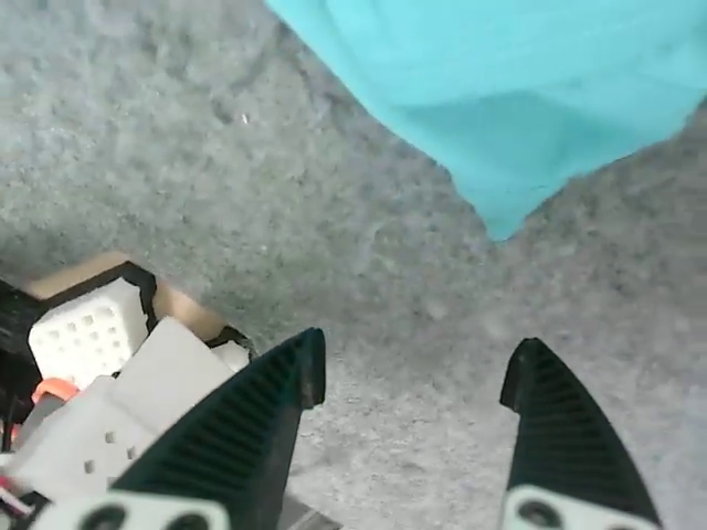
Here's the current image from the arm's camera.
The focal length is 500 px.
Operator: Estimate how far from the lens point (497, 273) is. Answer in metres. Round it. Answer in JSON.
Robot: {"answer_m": 0.19}
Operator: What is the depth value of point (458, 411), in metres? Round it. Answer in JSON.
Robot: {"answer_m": 0.23}
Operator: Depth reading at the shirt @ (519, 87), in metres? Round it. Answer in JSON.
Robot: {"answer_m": 0.16}
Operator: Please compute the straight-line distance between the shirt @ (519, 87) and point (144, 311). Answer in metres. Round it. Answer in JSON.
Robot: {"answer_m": 0.18}
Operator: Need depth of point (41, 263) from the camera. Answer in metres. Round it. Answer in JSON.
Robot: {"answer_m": 0.23}
